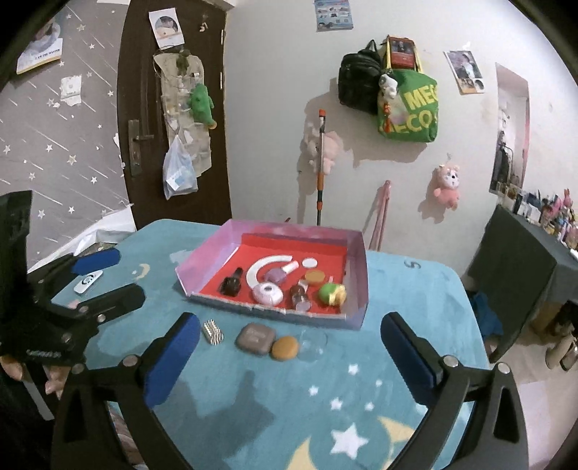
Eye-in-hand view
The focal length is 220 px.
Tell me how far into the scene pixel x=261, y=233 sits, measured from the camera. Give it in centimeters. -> 52.5
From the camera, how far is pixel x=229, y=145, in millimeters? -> 1357
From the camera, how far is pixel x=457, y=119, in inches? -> 31.3
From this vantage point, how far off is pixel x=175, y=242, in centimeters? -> 57.3
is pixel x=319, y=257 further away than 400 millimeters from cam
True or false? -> true
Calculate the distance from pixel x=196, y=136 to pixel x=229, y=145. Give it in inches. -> 13.9
